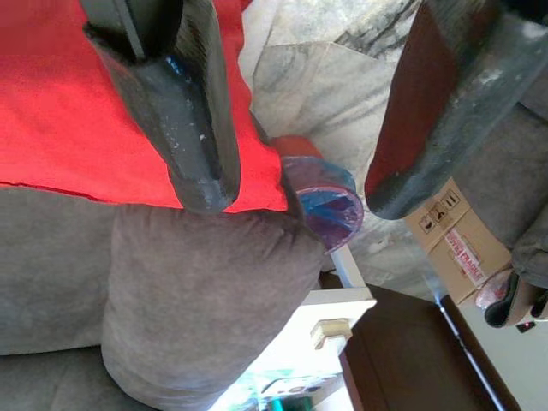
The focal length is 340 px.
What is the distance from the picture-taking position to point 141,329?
0.49m

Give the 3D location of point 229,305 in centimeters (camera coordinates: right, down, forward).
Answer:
(-5.7, 11.7, 41.4)

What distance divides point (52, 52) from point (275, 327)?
0.41 meters

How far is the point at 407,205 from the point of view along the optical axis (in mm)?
89

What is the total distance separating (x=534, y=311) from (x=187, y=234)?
81.4cm

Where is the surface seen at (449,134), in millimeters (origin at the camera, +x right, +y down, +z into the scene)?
(32, -14, 62)

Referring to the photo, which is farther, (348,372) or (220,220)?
(348,372)

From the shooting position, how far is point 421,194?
8.1cm

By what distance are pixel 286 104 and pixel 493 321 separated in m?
0.73

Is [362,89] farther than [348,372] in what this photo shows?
No

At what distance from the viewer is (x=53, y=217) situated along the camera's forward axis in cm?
43.4

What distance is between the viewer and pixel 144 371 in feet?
1.95

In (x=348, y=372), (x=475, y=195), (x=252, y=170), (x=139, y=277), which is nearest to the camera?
(x=252, y=170)

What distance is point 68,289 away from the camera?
1.738 ft

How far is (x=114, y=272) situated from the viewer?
458 millimetres

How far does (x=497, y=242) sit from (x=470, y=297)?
0.581ft

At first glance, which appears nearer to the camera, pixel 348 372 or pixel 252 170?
pixel 252 170

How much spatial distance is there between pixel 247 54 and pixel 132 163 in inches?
21.84

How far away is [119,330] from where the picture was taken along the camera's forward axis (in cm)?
54.3

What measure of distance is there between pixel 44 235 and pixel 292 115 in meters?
0.63

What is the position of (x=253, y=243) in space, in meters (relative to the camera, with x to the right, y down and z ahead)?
(-0.027, 0.039, 0.390)

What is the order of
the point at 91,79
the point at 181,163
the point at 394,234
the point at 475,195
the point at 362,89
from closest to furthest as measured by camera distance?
the point at 181,163, the point at 91,79, the point at 475,195, the point at 362,89, the point at 394,234

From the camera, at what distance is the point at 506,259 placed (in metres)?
0.83
